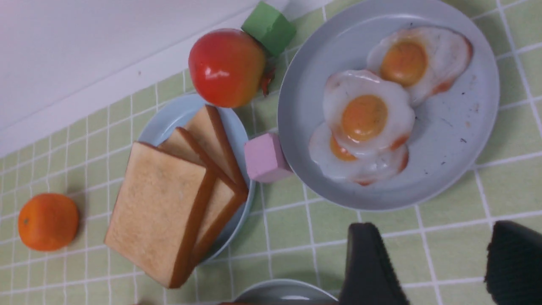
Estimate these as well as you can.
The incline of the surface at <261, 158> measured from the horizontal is 1 degree.
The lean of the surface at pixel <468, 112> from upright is 89 degrees.
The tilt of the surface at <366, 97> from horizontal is 11 degrees.
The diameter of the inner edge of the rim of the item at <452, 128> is 17.5cm.
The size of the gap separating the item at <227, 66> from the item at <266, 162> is 4.0cm.
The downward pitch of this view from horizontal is 55 degrees.
